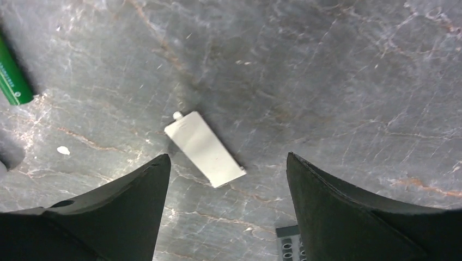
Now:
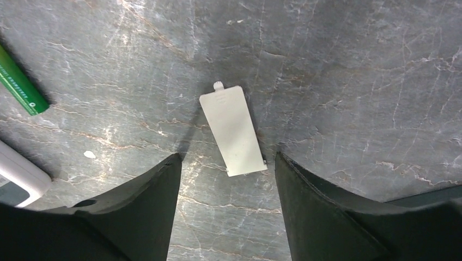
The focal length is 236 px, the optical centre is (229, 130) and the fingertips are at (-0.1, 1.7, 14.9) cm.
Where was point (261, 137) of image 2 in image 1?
[238, 158]
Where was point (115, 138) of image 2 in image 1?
[98, 139]
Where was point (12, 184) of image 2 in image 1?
out of view
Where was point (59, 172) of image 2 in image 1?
[18, 163]
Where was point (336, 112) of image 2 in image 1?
[304, 147]
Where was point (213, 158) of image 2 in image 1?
[192, 170]
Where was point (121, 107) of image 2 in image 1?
[114, 112]
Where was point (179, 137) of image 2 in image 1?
[164, 147]
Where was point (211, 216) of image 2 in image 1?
[174, 221]
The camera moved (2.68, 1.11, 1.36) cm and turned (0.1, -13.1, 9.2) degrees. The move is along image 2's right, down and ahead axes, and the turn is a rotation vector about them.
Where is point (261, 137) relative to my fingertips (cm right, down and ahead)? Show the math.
Same point in image 1: (238, 158)
Lens distortion: small
Without the rotation = (238, 158) rotated by (-0.1, 13.1, -9.2) degrees = (298, 153)
Parallax in x = 298 - 261 = 37 px
Pixels from centre = 298 - 229 = 69 px
Depth = (focal length * move right - pixels from centre * move ahead) / parallax = (236 * 2.68 - 69 * 1.36) / 37 = (632.48 - 93.84) / 37 = 538.64 / 37 = 14.6 cm
Right of the camera = (x - centre x) * depth / focal length = (261 - 229) * 14.6 / 236 = 2.0 cm
Down from the camera = (y - centre y) * depth / focal length = (137 - 130) * 14.6 / 236 = 0.4 cm
From the fingertips = (right, down, depth) - fingertips = (2.0, 0.4, 14.6) - (-0.1, 1.7, 14.9) = (2.1, -1.3, -0.3) cm
Between the fingers? maybe
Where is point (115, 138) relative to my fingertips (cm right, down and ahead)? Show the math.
Same point in image 1: (98, 139)
Lens distortion: small
Without the rotation = (98, 139) rotated by (-0.1, 13.1, -9.2) degrees = (164, 153)
Parallax in x = 164 - 115 = 49 px
Pixels from centre = 164 - 229 = -65 px
Depth = (focal length * move right - pixels from centre * move ahead) / parallax = (236 * 2.68 - (-65) * 1.36) / 49 = (632.48 - (-88.4)) / 49 = 720.88 / 49 = 14.7 cm
Right of the camera = (x - centre x) * depth / focal length = (115 - 229) * 14.7 / 236 = -7.1 cm
Down from the camera = (y - centre y) * depth / focal length = (138 - 130) * 14.7 / 236 = 0.5 cm
From the fingertips = (right, down, depth) - fingertips = (-7.1, 0.5, 14.7) - (-0.1, 1.7, 14.9) = (-7.0, -1.2, -0.2) cm
Between the fingers? no
